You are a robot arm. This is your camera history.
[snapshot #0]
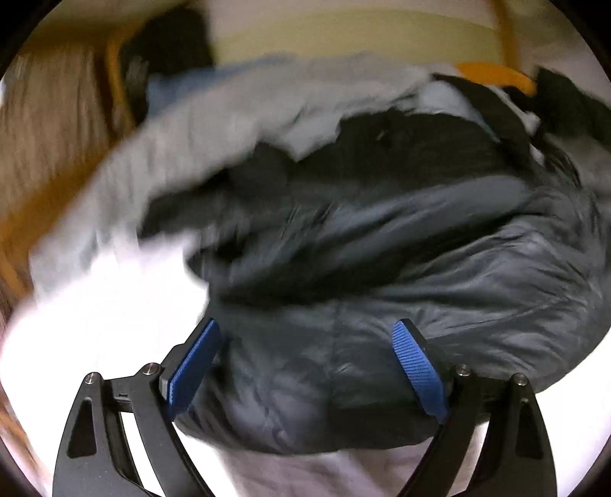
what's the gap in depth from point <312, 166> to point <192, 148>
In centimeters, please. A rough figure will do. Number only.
10
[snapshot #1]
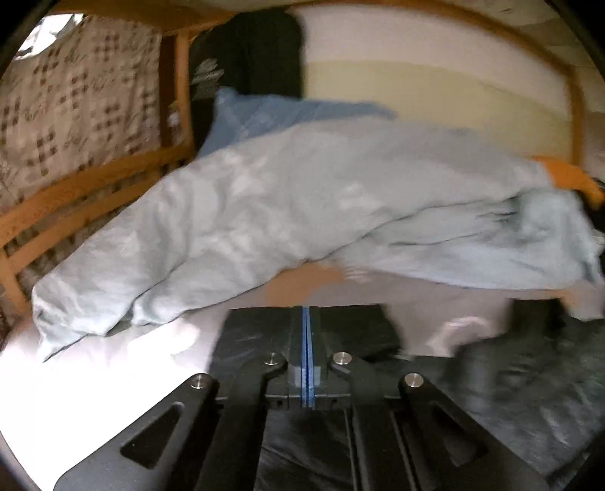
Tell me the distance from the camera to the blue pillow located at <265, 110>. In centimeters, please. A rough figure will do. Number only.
71
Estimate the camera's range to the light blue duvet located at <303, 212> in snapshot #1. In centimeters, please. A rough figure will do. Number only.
42
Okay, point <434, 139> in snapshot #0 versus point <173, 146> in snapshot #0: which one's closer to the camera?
point <434, 139> in snapshot #0
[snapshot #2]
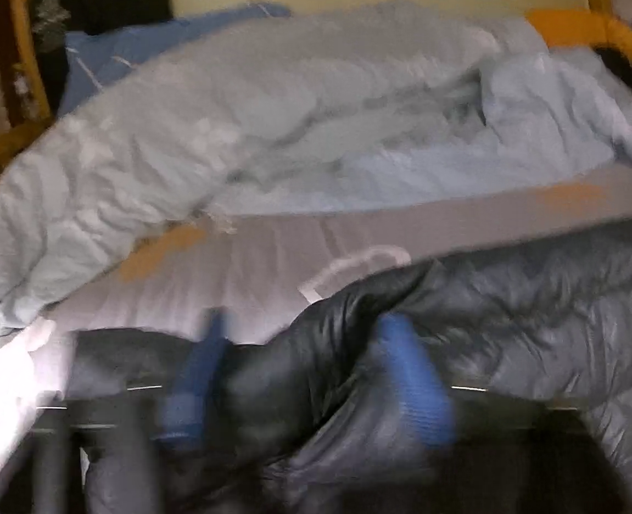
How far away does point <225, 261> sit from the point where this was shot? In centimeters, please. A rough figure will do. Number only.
40
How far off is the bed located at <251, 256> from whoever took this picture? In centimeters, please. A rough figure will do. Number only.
40
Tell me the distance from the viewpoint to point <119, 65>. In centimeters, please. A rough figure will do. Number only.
65
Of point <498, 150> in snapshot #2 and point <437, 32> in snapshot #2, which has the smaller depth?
point <498, 150> in snapshot #2
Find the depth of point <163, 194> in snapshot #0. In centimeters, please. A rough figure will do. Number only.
36
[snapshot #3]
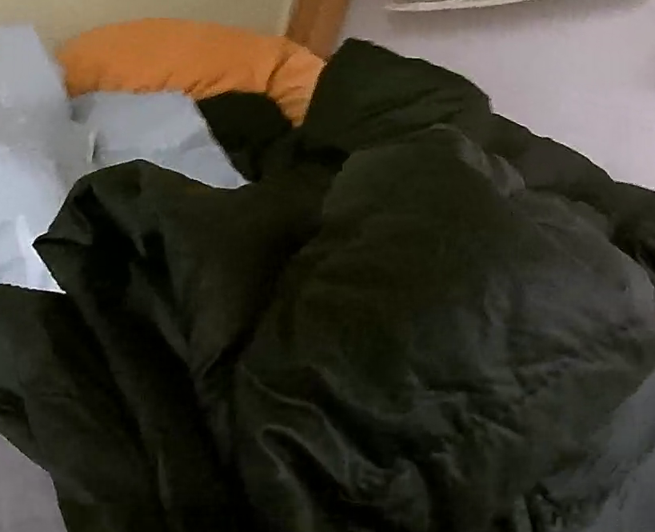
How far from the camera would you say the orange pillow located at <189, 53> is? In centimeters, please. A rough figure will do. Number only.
66
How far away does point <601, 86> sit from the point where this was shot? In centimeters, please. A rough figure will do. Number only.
60
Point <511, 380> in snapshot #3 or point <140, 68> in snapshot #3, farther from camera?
point <140, 68> in snapshot #3
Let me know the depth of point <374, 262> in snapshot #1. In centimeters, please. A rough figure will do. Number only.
41
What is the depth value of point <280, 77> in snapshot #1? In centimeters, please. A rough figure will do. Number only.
69
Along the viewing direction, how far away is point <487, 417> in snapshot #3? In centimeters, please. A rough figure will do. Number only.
9
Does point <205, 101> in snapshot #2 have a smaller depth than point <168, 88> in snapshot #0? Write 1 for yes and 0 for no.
1
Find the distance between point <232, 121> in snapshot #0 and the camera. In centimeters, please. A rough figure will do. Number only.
48
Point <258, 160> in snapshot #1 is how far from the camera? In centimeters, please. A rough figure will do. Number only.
47
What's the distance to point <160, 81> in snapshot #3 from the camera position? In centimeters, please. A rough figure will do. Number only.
62
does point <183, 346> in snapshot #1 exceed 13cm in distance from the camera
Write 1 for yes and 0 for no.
1
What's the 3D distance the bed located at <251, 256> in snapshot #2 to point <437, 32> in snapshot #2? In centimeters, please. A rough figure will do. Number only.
59
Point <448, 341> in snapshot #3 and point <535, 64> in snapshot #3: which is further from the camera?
point <535, 64> in snapshot #3
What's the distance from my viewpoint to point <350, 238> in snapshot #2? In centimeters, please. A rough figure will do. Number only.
41
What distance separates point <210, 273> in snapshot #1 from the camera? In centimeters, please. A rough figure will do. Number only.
36
